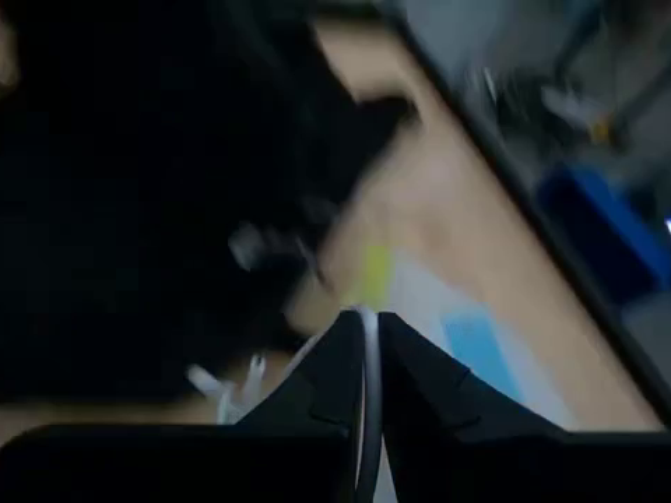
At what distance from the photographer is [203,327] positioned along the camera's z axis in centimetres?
34.4

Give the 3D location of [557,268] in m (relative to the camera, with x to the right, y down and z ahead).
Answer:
(0.267, 0.021, 0.556)

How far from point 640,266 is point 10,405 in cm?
149.5

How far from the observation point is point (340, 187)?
1.511 ft

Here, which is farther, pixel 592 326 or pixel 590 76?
pixel 590 76

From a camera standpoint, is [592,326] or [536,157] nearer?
[592,326]

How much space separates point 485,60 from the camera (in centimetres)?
279.6

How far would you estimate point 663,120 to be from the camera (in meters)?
2.57

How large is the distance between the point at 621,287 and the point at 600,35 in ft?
7.20

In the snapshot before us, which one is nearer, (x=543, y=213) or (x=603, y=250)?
(x=543, y=213)

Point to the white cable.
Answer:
(368, 366)

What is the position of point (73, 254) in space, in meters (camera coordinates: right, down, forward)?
(-0.202, 0.003, 0.340)

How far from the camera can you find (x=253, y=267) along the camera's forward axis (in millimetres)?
385

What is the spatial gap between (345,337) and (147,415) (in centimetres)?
27.1

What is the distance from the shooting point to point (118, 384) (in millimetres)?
305

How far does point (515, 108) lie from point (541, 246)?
233.5cm

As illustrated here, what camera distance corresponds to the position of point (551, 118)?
2629mm

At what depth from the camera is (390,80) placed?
2.166ft
